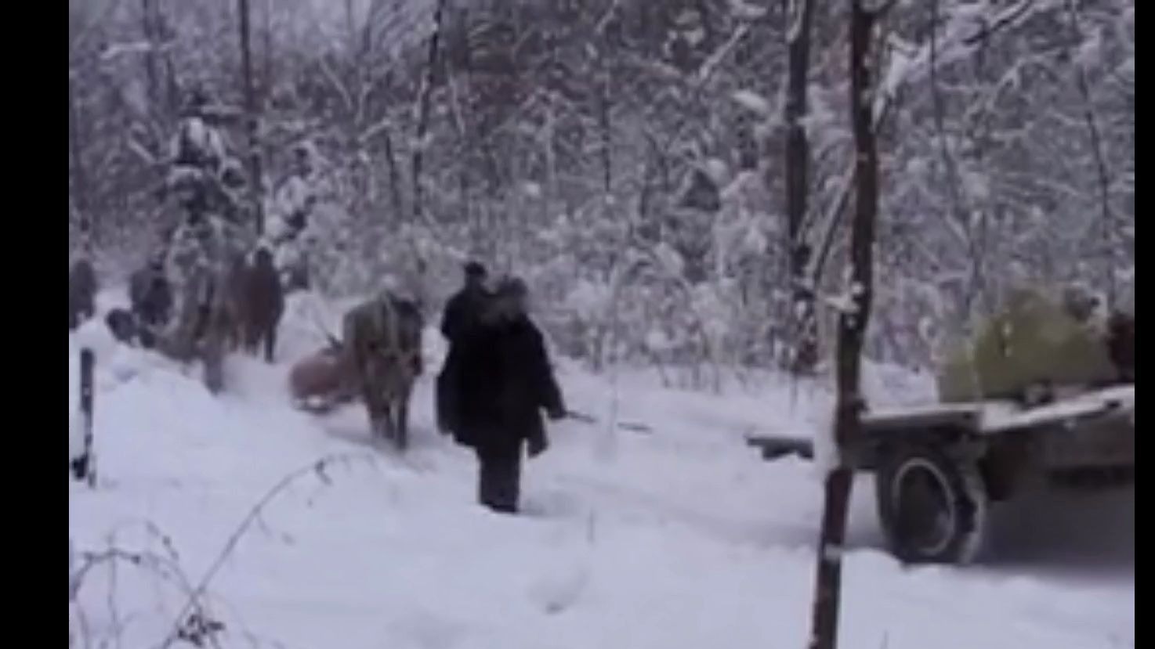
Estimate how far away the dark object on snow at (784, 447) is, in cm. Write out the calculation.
Opposite edges: (746, 444), (814, 444)
Real size ≈ 26.8 cm
Apparent size = 814 - 746 = 68 px
Focal length ≈ 1680 px
Distance = focal length × real size / apparent size = 1680 × 26.8 / 68 = 662.1 cm
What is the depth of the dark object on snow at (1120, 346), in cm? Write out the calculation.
Opposite edges: (1120, 311), (1120, 381)
Real size ≈ 19.2 cm
Apparent size = 381 - 311 = 70 px
Distance = focal length × real size / apparent size = 1680 × 19.2 / 70 = 460.8 cm
